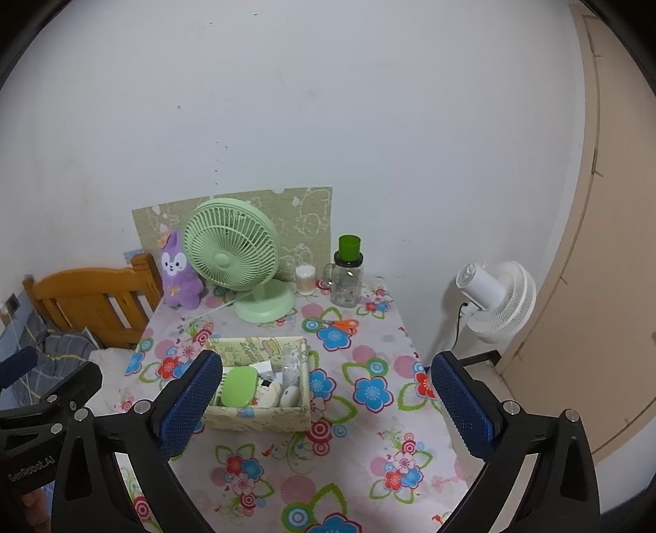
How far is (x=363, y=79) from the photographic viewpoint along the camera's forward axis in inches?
18.48

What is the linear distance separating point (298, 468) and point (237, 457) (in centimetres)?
11.0

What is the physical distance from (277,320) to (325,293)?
16.6 cm

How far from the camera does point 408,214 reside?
704 mm

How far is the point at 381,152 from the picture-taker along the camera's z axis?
59.1 cm

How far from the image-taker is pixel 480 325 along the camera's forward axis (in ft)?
2.334

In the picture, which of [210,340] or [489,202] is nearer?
[210,340]

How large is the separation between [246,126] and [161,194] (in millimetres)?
305

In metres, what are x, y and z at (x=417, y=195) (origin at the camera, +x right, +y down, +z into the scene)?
(0.267, -0.248, 0.672)

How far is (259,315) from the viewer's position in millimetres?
630

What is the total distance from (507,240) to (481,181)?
30.5 cm

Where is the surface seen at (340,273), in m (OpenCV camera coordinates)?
(0.034, -0.019, 0.626)

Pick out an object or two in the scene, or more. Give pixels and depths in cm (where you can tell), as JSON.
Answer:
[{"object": "white floor fan", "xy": [496, 299], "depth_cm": 67.0}, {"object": "small jar", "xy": [305, 279], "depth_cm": 68.8}, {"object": "green-capped glass bottle", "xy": [347, 272]}, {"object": "purple plush rabbit", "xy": [178, 272], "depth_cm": 60.9}, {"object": "white mouse", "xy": [289, 395], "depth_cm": 40.9}, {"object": "green rounded case", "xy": [239, 386], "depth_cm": 42.2}]

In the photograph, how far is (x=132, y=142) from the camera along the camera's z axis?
1.502 feet

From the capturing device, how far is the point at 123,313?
29.40 inches

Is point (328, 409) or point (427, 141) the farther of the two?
point (427, 141)

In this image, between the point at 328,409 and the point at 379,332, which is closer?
the point at 328,409

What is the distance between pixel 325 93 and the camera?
19.12 inches
